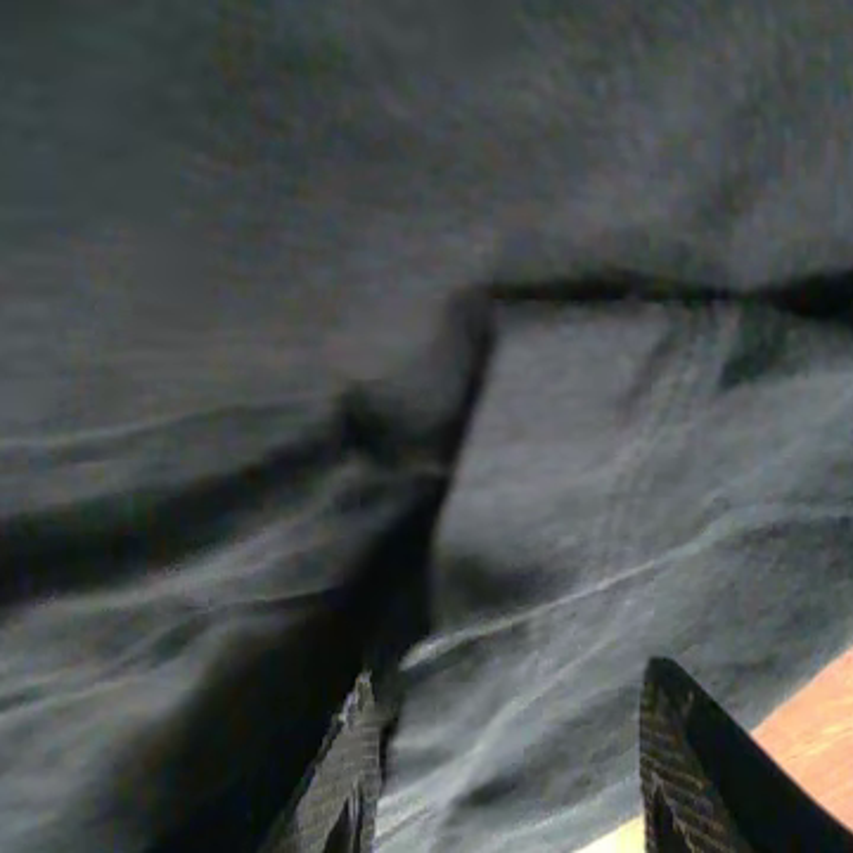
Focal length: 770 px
1. what is distance of the cloth near (702, 356) to the camera
In cm, please. Roughly is fine. Return JSON.
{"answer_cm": 8}
2. How much should the claw move across and up or down to aim at the cloth near (702, 356) in cm? Roughly is fine. Return JSON. Use signs: + is right and down.
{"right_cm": 2, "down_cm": -4}
